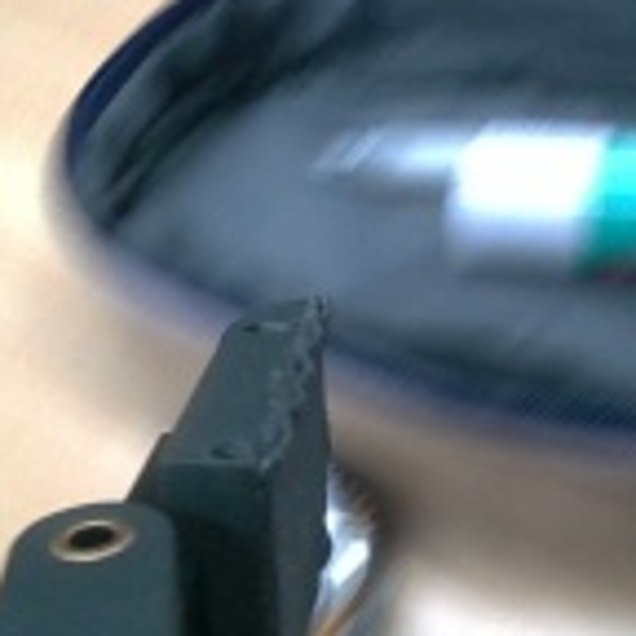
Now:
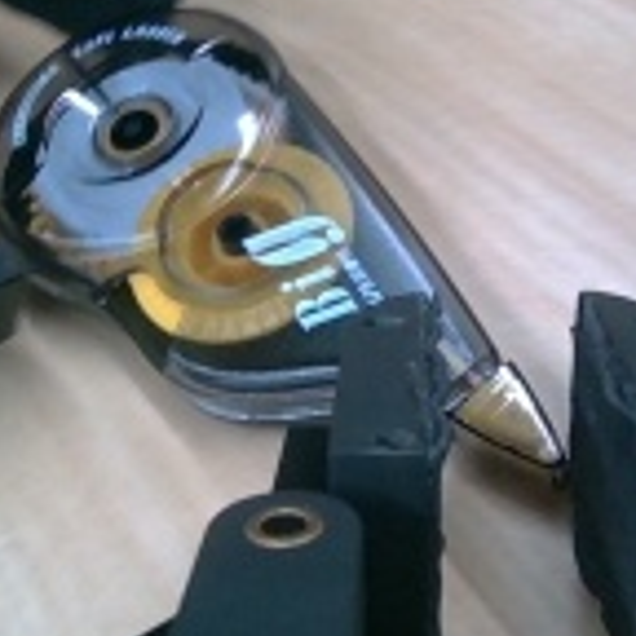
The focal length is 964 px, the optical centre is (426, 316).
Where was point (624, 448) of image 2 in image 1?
on the gripper
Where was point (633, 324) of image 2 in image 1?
on the gripper
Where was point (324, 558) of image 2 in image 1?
on the gripper
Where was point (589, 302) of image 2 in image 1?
on the gripper
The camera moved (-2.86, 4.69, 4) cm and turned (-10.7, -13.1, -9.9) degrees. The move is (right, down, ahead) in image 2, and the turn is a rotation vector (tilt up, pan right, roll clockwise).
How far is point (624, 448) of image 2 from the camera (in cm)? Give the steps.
Same point in image 1: it moves with the camera, so can't triangulate
Depth by eye ≈ 7.7 cm
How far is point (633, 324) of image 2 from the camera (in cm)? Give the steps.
Same point in image 1: it moves with the camera, so can't triangulate
Depth by eye ≈ 8.8 cm
